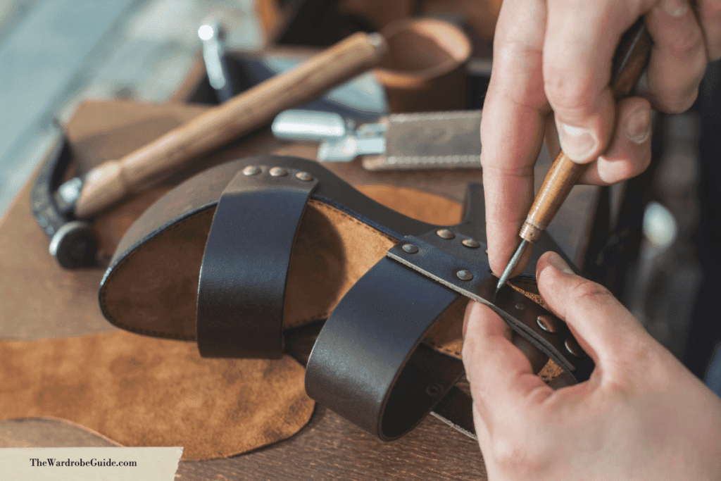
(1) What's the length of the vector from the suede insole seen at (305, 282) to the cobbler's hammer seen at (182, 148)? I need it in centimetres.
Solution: 14.0 centimeters
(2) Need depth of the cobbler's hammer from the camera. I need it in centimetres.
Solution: 40.4 centimeters
